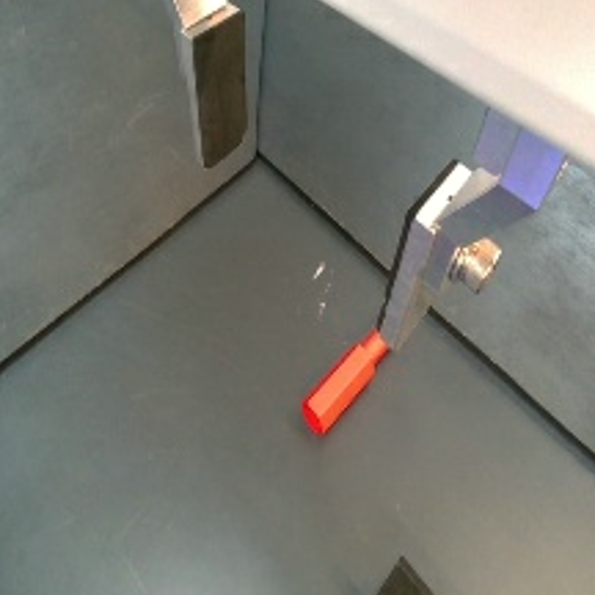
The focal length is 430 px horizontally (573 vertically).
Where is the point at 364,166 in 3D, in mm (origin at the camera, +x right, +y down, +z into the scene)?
(59, -86, 383)

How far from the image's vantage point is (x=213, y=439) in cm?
29.9

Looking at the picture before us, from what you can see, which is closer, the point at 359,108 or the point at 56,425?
the point at 56,425

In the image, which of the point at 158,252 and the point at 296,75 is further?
the point at 296,75

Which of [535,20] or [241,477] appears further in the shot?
[241,477]

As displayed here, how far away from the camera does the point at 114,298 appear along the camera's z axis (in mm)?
351

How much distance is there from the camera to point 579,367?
308mm

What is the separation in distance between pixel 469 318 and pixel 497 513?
0.358ft

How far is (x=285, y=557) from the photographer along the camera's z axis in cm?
26.6

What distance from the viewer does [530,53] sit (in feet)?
0.210

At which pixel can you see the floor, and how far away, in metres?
(150, 477), 0.284 metres

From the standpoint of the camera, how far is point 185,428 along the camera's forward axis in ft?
0.990

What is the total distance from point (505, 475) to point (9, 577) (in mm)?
324

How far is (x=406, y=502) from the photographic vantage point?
0.941 feet

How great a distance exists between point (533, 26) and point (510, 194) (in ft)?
0.121

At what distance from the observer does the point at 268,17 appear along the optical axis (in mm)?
431

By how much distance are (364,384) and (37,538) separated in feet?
0.757

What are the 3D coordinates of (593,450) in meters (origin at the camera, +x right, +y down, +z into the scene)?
(0.203, 0.079, 0.303)
